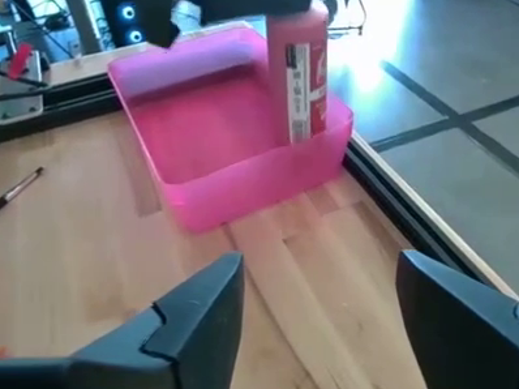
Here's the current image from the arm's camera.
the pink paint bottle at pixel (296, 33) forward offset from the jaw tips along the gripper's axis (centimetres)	25.1
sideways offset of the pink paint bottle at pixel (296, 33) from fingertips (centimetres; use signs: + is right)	-0.6
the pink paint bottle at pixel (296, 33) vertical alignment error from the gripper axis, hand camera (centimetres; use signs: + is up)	+6.1
